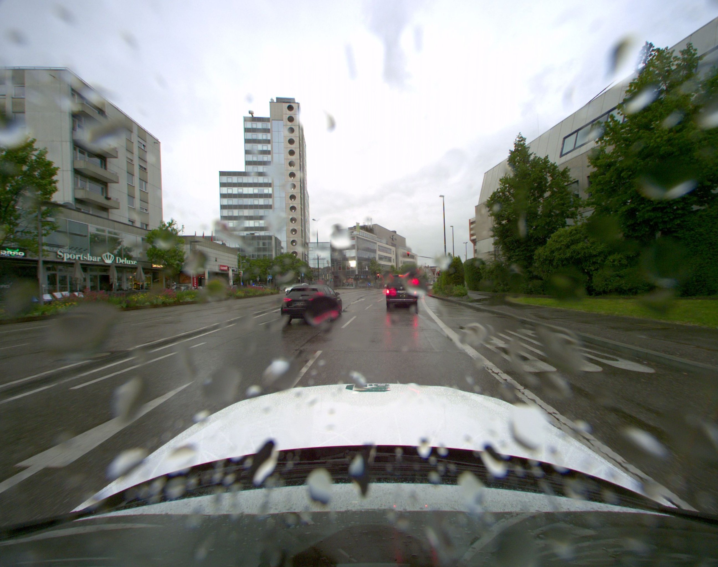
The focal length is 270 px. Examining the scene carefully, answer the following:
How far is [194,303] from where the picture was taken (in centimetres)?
2022

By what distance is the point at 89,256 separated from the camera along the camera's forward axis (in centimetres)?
2345

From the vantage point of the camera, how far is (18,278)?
19184 millimetres

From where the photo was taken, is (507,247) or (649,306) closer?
(649,306)

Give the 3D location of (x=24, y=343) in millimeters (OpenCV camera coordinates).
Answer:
(-8998, 1607, 7125)

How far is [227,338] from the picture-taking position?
292 inches

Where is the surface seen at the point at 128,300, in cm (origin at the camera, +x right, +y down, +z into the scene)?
(-1413, 108, 1612)

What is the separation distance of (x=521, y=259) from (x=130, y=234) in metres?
39.4

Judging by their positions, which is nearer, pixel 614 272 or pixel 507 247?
pixel 614 272

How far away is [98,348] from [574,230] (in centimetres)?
2176

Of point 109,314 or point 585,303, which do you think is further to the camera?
point 109,314

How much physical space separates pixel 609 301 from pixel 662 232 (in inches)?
223

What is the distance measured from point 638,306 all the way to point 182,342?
15741mm

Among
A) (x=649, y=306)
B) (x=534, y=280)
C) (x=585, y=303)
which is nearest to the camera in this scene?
(x=649, y=306)

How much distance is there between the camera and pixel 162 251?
28.4 meters

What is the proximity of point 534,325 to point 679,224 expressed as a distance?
10687mm

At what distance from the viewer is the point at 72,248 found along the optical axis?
75.4ft

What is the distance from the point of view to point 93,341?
7.20 metres

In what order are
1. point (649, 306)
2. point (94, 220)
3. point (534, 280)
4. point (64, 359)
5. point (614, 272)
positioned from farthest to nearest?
point (94, 220), point (534, 280), point (614, 272), point (649, 306), point (64, 359)

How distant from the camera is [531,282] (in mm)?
22330

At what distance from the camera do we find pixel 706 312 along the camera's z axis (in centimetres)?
830

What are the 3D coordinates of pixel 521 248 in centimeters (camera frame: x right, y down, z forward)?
(1294, -274, 2207)

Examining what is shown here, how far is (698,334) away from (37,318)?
74.7 ft
